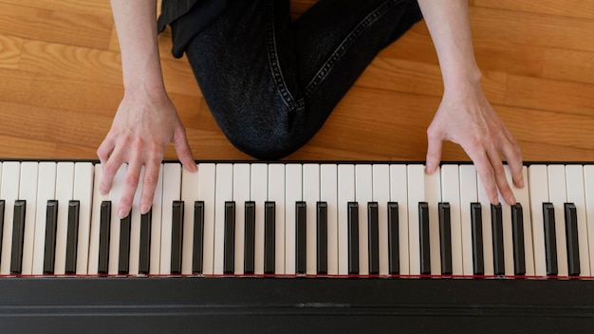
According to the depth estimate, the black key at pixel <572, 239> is 1081 millimeters from the camera.
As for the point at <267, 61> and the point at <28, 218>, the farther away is the point at <267, 61>.
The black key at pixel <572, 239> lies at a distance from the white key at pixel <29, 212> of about 709 millimeters.
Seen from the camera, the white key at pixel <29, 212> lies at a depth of 1075 millimeters.
